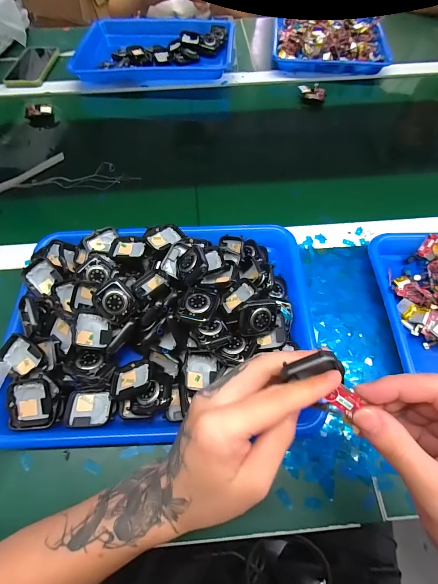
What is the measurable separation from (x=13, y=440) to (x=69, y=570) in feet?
0.456

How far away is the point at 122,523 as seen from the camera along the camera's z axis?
0.190m

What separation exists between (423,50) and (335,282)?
981 millimetres

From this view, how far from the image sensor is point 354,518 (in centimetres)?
26.2

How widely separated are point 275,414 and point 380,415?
63mm

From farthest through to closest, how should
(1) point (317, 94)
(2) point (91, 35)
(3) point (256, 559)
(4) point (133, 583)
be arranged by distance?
1. (2) point (91, 35)
2. (1) point (317, 94)
3. (4) point (133, 583)
4. (3) point (256, 559)

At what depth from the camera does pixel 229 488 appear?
0.558 ft

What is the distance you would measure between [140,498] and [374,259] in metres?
0.347

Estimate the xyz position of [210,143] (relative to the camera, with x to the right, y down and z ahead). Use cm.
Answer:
(-2.8, -50.9, 99.3)

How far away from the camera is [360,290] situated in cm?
37.2

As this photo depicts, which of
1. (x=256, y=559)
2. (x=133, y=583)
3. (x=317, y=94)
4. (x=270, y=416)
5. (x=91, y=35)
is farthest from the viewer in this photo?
(x=91, y=35)

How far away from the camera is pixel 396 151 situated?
1106mm

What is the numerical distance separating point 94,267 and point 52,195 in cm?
27.6

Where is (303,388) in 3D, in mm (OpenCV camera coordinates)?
(51, 59, 177)

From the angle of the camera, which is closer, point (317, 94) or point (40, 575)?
point (40, 575)

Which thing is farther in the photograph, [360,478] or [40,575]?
[360,478]

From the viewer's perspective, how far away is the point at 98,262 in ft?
1.106

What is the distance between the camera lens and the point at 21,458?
0.912ft

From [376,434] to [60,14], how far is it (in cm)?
220.4

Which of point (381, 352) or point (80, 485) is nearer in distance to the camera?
point (80, 485)

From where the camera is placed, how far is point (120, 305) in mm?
300

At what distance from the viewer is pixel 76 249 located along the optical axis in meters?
0.352

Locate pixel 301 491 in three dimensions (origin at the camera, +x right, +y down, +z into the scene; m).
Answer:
(0.077, 0.186, 0.270)
